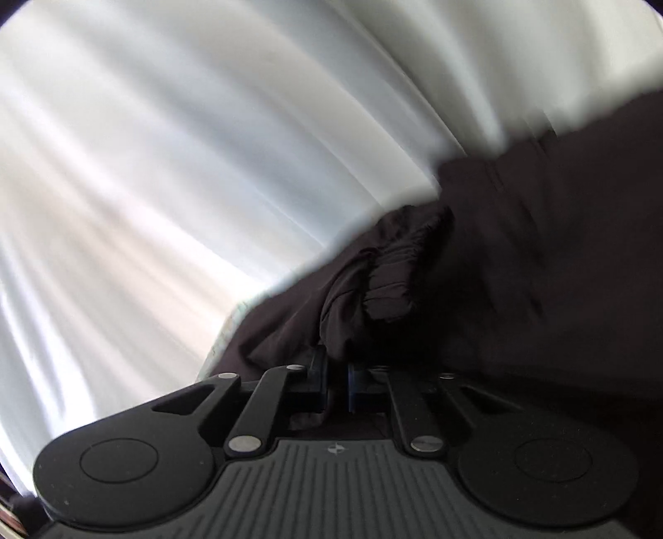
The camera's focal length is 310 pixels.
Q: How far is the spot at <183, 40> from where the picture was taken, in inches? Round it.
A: approx. 12 inches
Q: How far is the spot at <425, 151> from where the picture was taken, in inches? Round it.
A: approx. 15 inches
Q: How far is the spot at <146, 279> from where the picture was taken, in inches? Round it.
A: approx. 25 inches
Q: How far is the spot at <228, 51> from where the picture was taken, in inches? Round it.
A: approx. 13 inches
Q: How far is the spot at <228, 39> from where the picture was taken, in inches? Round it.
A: approx. 12 inches
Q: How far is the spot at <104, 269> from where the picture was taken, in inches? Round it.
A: approx. 23 inches
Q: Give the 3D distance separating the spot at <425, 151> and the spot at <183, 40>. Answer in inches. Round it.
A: approx. 15 inches
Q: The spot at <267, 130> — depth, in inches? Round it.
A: approx. 16 inches
